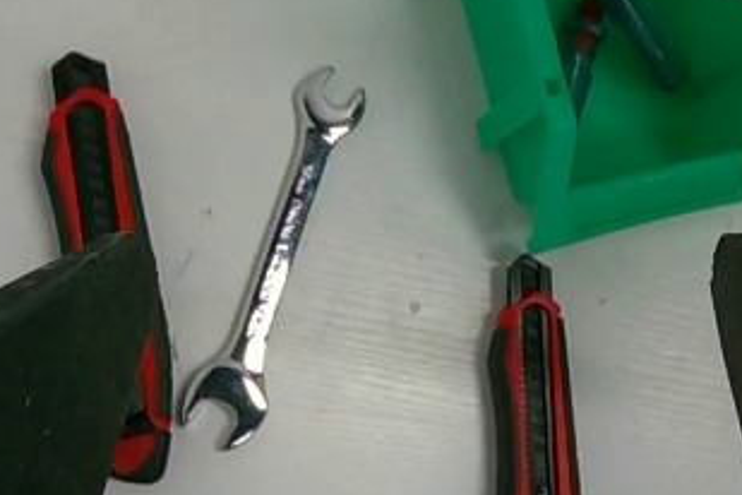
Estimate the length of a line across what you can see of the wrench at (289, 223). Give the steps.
True span ≈ 12.7 cm
Opposite edges: (224, 407), (333, 104)
Span in the image = sqrt((333 - 224)^2 + (407 - 104)^2) = 322 px
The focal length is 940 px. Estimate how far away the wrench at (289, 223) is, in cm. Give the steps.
Distance from the camera = focal length * true span / span in the image = 940 * 12.7 / 322 = 37.1 cm
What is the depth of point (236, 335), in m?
0.361
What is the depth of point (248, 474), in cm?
35.2
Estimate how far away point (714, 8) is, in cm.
41.4
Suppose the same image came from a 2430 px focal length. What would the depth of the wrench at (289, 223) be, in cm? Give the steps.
Distance from the camera = focal length * true span / span in the image = 2430 * 12.7 / 322 = 95.8 cm
